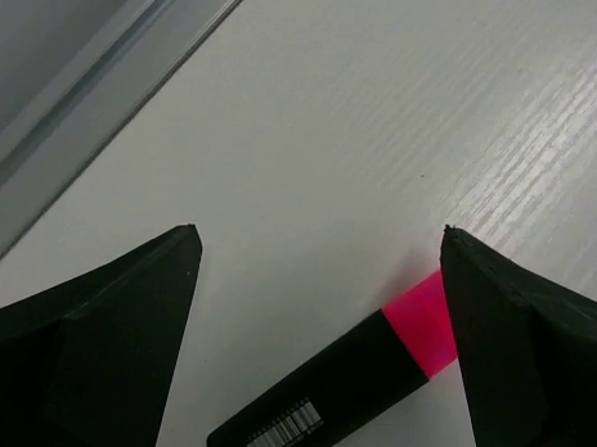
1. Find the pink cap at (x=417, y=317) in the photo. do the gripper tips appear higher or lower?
higher
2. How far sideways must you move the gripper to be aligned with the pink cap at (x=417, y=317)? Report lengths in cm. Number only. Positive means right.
3.2
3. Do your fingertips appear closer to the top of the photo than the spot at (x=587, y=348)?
yes
